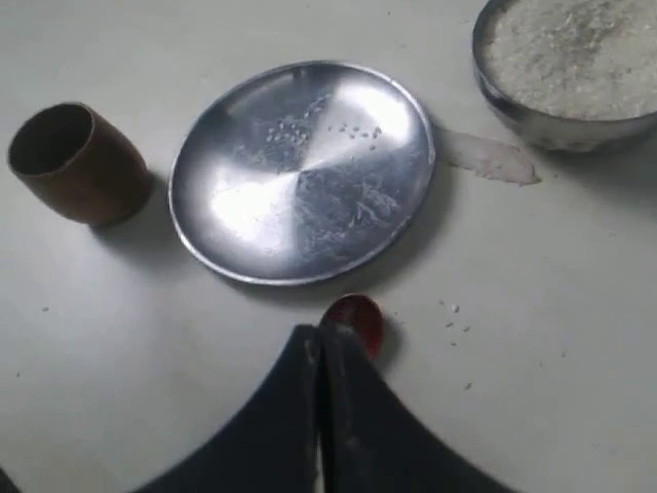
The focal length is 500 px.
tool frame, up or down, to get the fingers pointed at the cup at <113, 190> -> down
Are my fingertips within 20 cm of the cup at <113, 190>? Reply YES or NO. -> NO
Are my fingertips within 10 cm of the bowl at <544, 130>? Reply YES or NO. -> NO
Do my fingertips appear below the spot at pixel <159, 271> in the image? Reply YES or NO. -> YES
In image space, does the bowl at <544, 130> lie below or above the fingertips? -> above
